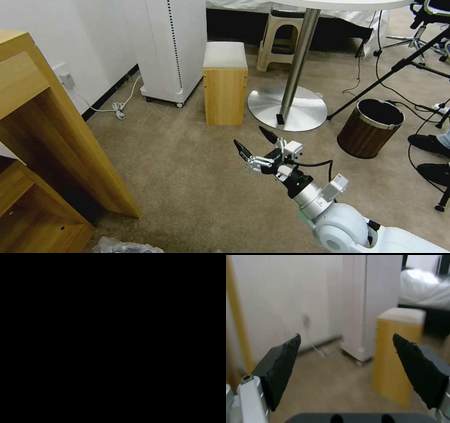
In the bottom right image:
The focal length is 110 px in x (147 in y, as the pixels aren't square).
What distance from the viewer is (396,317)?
613 mm

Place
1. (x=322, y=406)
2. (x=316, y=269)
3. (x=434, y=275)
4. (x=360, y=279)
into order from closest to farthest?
(x=322, y=406), (x=360, y=279), (x=316, y=269), (x=434, y=275)

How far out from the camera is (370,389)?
0.759 meters

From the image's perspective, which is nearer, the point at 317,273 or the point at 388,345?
the point at 388,345

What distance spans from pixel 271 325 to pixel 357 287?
2.566 ft

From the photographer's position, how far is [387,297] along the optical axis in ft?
3.398

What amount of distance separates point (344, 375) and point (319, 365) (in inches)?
8.46

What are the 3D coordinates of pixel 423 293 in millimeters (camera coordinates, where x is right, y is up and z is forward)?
(1212, 477, 1591)

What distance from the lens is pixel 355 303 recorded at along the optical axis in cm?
91.4

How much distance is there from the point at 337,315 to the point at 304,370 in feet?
2.535

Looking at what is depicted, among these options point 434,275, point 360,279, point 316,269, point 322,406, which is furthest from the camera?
point 434,275

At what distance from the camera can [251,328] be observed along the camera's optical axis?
91.6cm

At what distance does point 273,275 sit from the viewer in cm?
93.8

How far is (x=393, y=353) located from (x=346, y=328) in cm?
49.3

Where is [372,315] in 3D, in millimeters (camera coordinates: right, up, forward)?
(285, 144, 958)

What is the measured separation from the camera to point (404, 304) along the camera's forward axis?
184.9 centimetres

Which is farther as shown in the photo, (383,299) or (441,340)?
(441,340)

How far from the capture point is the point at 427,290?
1.556 m

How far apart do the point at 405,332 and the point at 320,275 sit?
96.2 cm

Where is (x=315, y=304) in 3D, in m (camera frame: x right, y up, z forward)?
(-0.259, 0.272, 1.235)

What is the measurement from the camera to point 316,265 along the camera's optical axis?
115.7cm

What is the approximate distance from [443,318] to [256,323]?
217.8 cm

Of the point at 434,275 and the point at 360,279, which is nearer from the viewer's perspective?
the point at 360,279
